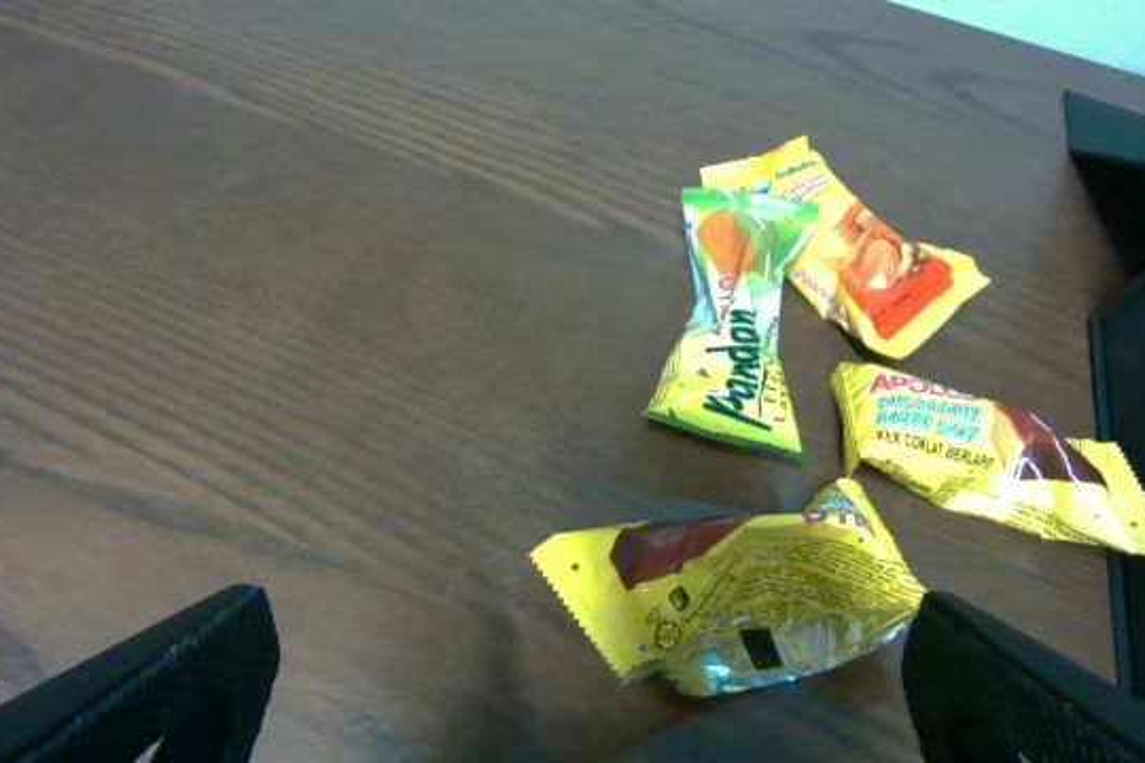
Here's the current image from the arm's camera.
the yellow snack packet at x=734, y=602 end-to-end length (inches)	3.6
object width the yellow snack packet at x=734, y=602 (inches)	1.8
the yellow snack packet at x=734, y=602 z distance from camera (inches)	7.1
